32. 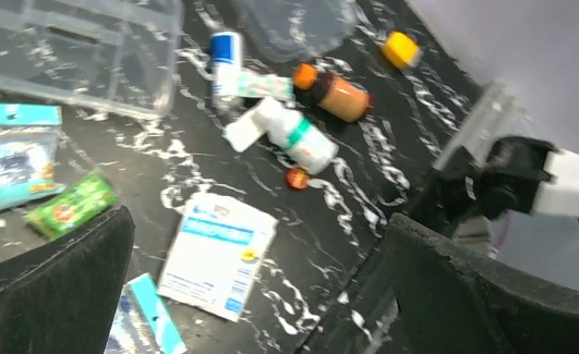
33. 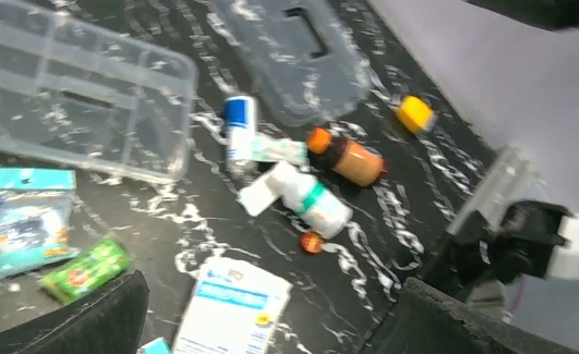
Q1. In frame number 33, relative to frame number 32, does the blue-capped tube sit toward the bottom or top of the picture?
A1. Bottom.

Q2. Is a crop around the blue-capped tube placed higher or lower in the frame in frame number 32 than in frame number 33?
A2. Higher.

